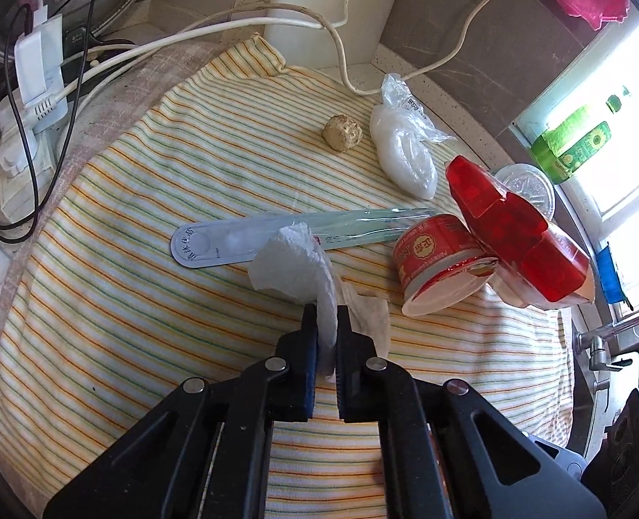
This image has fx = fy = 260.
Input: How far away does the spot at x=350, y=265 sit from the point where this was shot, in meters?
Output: 0.175 meters
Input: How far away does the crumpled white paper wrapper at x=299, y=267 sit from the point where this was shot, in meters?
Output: 0.098 meters
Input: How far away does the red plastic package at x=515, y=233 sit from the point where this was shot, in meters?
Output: 0.092 meters
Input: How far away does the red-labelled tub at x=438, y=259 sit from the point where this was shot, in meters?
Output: 0.139 meters
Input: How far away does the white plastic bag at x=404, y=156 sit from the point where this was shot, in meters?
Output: 0.217 meters
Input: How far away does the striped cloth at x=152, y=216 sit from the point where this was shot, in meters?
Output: 0.132 meters
